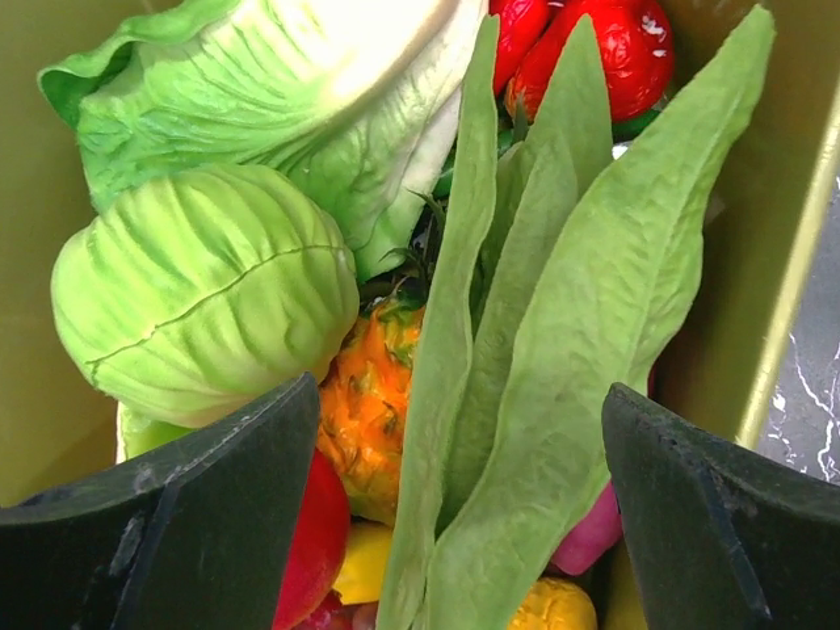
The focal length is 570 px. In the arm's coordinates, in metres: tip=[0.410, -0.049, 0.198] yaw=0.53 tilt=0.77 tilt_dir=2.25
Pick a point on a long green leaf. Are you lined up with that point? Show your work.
Long green leaf: pixel (549, 328)
Going straight down, the gripper lands at: (465, 380)
Error right in the image ≈ 0.023 m
Error up in the image ≈ 0.016 m
Image right, in the arm's axes = (cos(yaw), sin(yaw)) = (cos(0.53), sin(0.53)) = (0.863, 0.506)
Image up, in the arm's axes = (-sin(yaw), cos(yaw)) = (-0.506, 0.863)
Move = error right × image right + error up × image up = 0.023 × (0.863, 0.506) + 0.016 × (-0.506, 0.863) = (0.012, 0.025) m
Goal = tip + move = (0.410, -0.049) + (0.012, 0.025) = (0.422, -0.024) m
Length of the move = √(0.012² + 0.025²) = 0.028 m
Lined up (within 0.02 m)? 0.028 ≥ 0.02, so no
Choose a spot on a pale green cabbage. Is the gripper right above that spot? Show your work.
Pale green cabbage: pixel (201, 289)
Going straight down, the gripper lands at: (465, 380)
Error right in the image ≈ -0.074 m
Error up in the image ≈ 0.026 m
Image right, in the arm's axes = (cos(yaw), sin(yaw)) = (cos(0.53), sin(0.53)) = (0.863, 0.506)
Image up, in the arm's axes = (-sin(yaw), cos(yaw)) = (-0.506, 0.863)
Move = error right × image right + error up × image up = -0.074 × (0.863, 0.506) + 0.026 × (-0.506, 0.863) = (-0.077, -0.015) m
Goal = tip + move = (0.410, -0.049) + (-0.077, -0.015) = (0.333, -0.064) m
Length of the move = √((-0.077)² + (-0.015)²) = 0.078 m
Lined up (within 0.02 m)? 0.078 ≥ 0.02, so no
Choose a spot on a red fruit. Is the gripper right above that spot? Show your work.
Red fruit: pixel (629, 46)
Going straight down, the gripper lands at: (465, 380)
Error right in the image ≈ 0.051 m
Error up in the image ≈ 0.114 m
Image right, in the arm's axes = (cos(yaw), sin(yaw)) = (cos(0.53), sin(0.53)) = (0.863, 0.506)
Image up, in the arm's axes = (-sin(yaw), cos(yaw)) = (-0.506, 0.863)
Move = error right × image right + error up × image up = 0.051 × (0.863, 0.506) + 0.114 × (-0.506, 0.863) = (-0.014, 0.124) m
Goal = tip + move = (0.410, -0.049) + (-0.014, 0.124) = (0.396, 0.075) m
Length of the move = √((-0.014)² + 0.124²) = 0.125 m
Lined up (within 0.02 m)? 0.125 ≥ 0.02, so no
